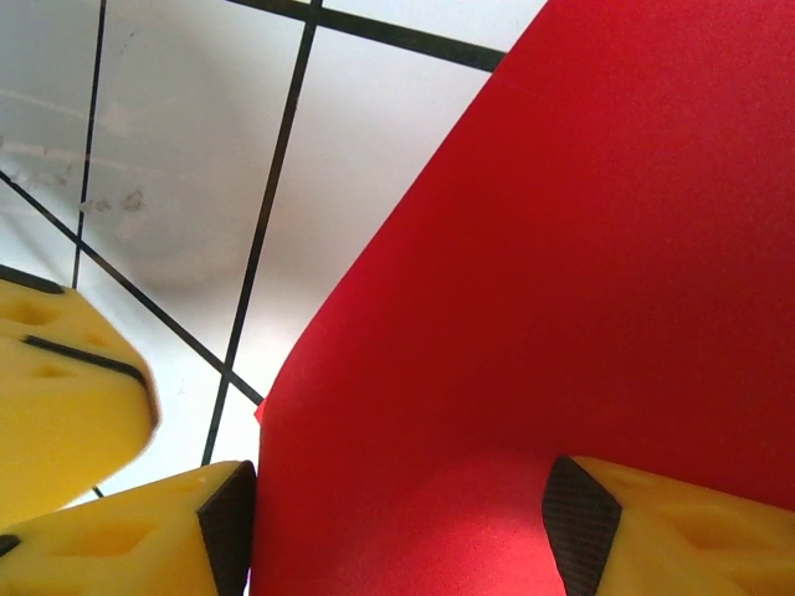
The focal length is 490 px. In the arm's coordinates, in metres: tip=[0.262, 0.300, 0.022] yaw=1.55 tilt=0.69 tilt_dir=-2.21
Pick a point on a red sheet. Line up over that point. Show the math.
Red sheet: at (575, 288)
Spot straight below the gripper: (439, 462)
Gap right in the image ≈ 0.027 m
Gap up in the image ≈ 0.037 m
Image right, in the arm's axes = (cos(yaw), sin(yaw)) = (cos(1.55), sin(1.55)) = (0.021, 1.000)
Image up, in the arm's axes = (-sin(yaw), cos(yaw)) = (-1.000, 0.021)
Move = gap right × image right + gap up × image up = 0.027 × (0.021, 1.000) + 0.037 × (-1.000, 0.021) = (-0.036, 0.028) m
Target = tip + move = (0.262, 0.300) + (-0.036, 0.028) = (0.226, 0.328) m
Distance to move = √((-0.036)² + 0.028²) = 0.046 m
Lined up already (within 0.02 m)? 0.046 ≥ 0.02, so no
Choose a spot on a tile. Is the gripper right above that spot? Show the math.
Tile: at (379, 106)
Spot straight below the gripper: (439, 462)
Gap right in the image ≈ -0.015 m
Gap up in the image ≈ 0.076 m
Image right, in the arm's axes = (cos(yaw), sin(yaw)) = (cos(1.55), sin(1.55)) = (0.021, 1.000)
Image up, in the arm's axes = (-sin(yaw), cos(yaw)) = (-1.000, 0.021)
Move = gap right × image right + gap up × image up = -0.015 × (0.021, 1.000) + 0.076 × (-1.000, 0.021) = (-0.076, -0.013) m
Target = tip + move = (0.262, 0.300) + (-0.076, -0.013) = (0.186, 0.287) m
Distance to move = √((-0.076)² + (-0.013)²) = 0.077 m
Lined up (within 0.02 m)? 0.077 ≥ 0.02, so no
